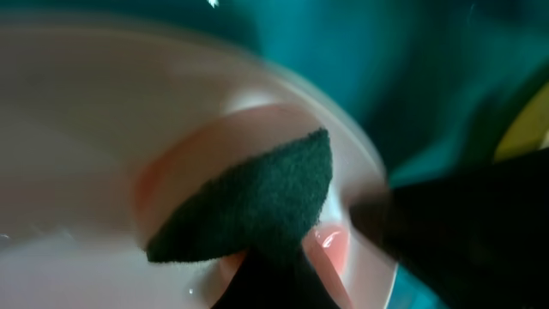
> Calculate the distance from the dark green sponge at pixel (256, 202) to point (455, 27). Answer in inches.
4.0
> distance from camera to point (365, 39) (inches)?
3.7
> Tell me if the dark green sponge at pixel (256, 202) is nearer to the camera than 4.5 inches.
yes
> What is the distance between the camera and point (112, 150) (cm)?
7.7
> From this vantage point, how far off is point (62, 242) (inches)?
3.3
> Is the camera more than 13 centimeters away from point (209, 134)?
no
